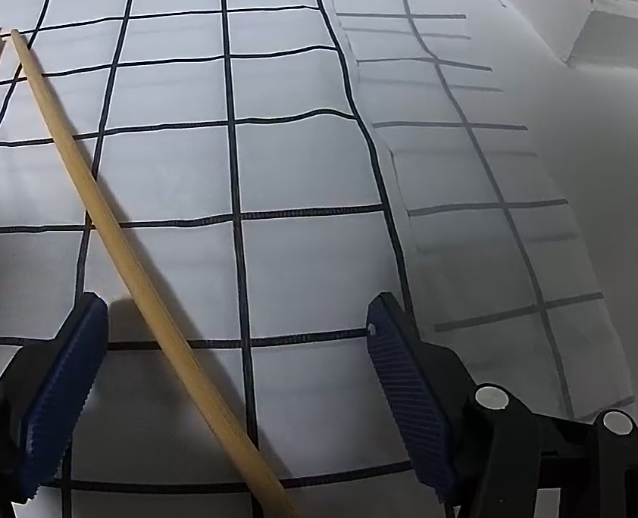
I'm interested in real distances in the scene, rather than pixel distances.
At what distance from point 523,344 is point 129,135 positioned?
14.7 cm

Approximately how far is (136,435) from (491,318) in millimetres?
104

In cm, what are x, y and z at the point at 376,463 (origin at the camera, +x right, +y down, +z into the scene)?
(1.6, 5.2, 11.0)

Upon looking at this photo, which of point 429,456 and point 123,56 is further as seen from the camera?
point 123,56

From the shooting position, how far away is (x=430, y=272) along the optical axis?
139 millimetres

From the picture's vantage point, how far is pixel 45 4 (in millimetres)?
182

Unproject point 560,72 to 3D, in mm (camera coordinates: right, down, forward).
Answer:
(133, -92, 211)

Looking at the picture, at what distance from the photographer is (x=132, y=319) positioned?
12.0 centimetres

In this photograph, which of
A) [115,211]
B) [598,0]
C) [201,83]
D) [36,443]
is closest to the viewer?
[36,443]

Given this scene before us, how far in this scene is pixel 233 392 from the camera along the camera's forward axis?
0.115 meters

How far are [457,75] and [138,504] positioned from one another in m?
0.200

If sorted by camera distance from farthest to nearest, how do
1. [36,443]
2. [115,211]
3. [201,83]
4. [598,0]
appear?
[598,0]
[201,83]
[115,211]
[36,443]

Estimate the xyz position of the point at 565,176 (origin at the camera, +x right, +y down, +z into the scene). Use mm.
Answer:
(103, -29, 171)

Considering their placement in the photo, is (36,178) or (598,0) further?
(598,0)

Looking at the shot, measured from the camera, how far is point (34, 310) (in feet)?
0.380

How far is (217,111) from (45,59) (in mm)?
90

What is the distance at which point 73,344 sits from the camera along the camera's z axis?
88mm

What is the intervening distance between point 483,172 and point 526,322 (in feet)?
0.192

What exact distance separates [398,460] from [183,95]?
14.2cm

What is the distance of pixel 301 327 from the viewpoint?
0.126 m

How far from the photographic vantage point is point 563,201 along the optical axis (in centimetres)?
16.4

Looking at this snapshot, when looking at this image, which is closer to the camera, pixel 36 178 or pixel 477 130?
pixel 36 178

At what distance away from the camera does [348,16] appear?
20.1 centimetres
